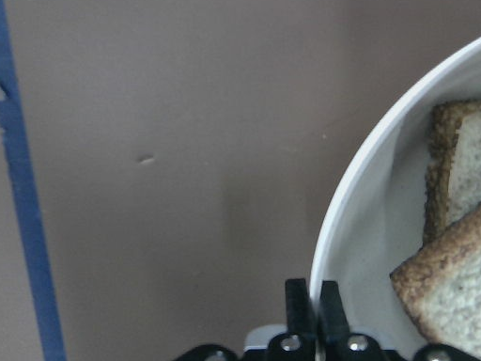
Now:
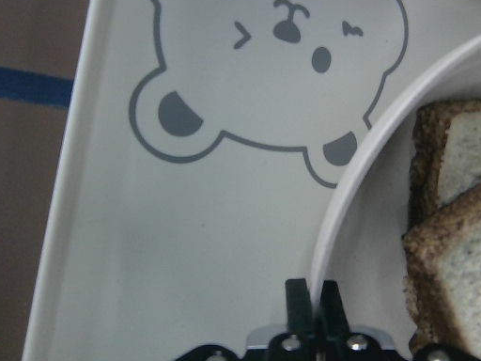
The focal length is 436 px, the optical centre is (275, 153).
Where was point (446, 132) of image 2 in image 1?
moved
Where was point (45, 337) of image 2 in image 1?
out of view
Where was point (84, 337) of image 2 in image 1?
out of view
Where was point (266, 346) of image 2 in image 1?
on the gripper
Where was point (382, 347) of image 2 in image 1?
on the gripper
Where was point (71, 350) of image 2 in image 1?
out of view
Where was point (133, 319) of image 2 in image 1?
out of view
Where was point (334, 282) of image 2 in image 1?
on the gripper
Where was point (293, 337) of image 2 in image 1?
on the gripper
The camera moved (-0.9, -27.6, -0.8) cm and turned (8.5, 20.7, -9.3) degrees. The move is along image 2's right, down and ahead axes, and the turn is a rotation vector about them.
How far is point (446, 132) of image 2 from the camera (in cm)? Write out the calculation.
Same point in image 1: it moved, so can't triangulate
Estimated depth ≈ 16.4 cm
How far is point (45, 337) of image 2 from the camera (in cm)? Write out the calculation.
Same point in image 1: out of view, so can't triangulate
Estimated depth ≈ 14.9 cm
